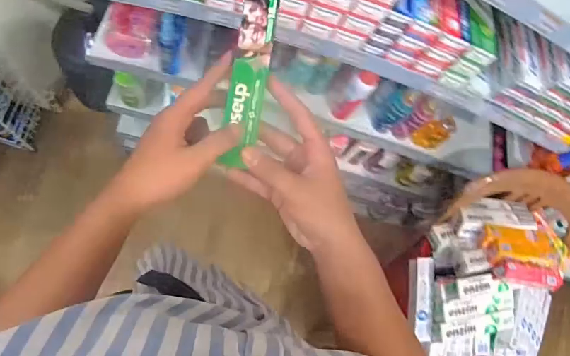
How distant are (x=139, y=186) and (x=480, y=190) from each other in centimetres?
70.2

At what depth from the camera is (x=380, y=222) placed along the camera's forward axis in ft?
4.718

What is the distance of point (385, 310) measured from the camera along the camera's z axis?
1.306 ft

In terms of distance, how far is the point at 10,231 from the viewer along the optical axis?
1286 millimetres

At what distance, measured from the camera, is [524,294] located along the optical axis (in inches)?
32.10

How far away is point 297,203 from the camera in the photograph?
15.60 inches

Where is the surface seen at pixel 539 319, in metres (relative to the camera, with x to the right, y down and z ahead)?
(0.607, 0.312, 0.851)

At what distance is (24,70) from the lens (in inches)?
42.88

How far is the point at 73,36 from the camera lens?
1.251 metres

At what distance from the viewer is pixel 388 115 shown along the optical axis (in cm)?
79.3

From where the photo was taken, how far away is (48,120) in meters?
1.351

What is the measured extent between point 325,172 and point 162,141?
14.7cm

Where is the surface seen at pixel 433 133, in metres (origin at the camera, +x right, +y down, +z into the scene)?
(0.291, -0.086, 0.813)

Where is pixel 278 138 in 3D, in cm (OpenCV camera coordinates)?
(-0.6, -3.8, 42.5)
